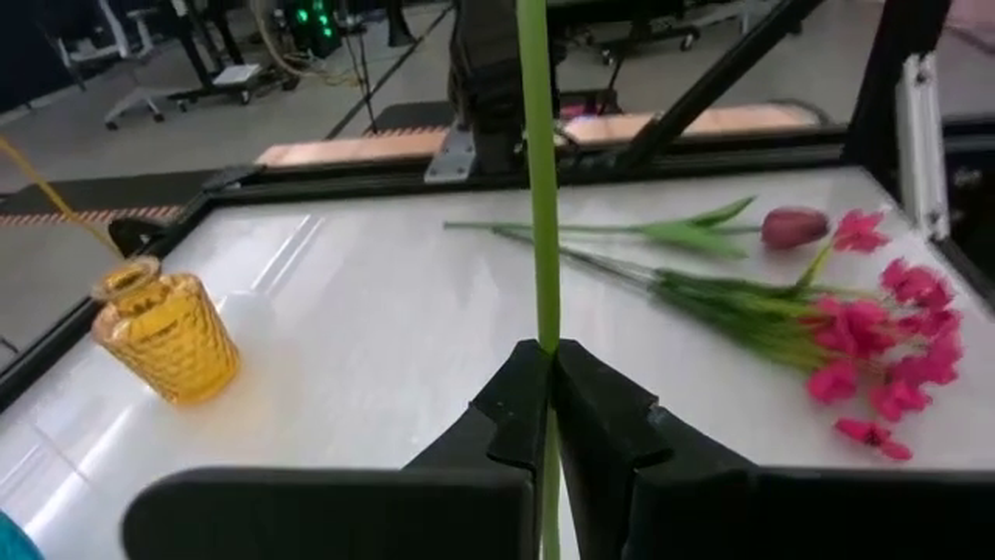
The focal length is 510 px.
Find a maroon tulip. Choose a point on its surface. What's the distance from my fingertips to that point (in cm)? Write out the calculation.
Where the fingertips would meet: pixel (548, 373), depth ≈ 11.0 cm
Maroon tulip: pixel (796, 226), depth ≈ 39.7 cm
Forward = object depth − fingertip depth = 39.7 − 11.0 = 28.7 cm
Right of the fingertips ≈ 22.4 cm
Down from the fingertips ≈ -6.6 cm
Straight-line distance = √(forward² + right² + down²) = √(28.7² + 22.4² + (-6.6)²) = 37.0 cm
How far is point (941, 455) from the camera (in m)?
0.268
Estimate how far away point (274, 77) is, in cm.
398.8
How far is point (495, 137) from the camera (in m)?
0.543
